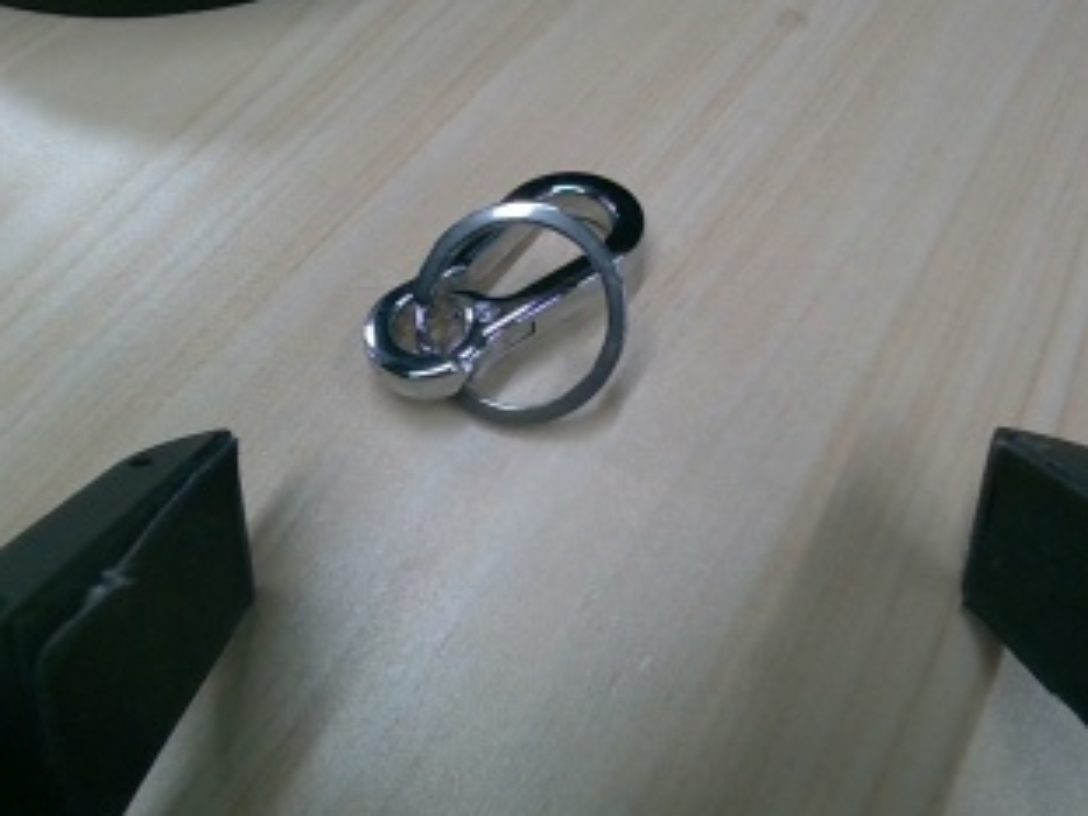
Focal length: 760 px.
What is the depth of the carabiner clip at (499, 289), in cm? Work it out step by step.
True size ≈ 2.9 cm
Edges: (418, 273), (624, 314)
Size in the image = √((624 − 418)² + (314 − 273)²) = 210 px
Depth = focal length × true size / size in the image = 760 × 2.9 / 210 = 10.5 cm
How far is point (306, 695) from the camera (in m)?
0.09
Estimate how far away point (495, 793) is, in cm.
8.7
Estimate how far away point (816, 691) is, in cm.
9.2
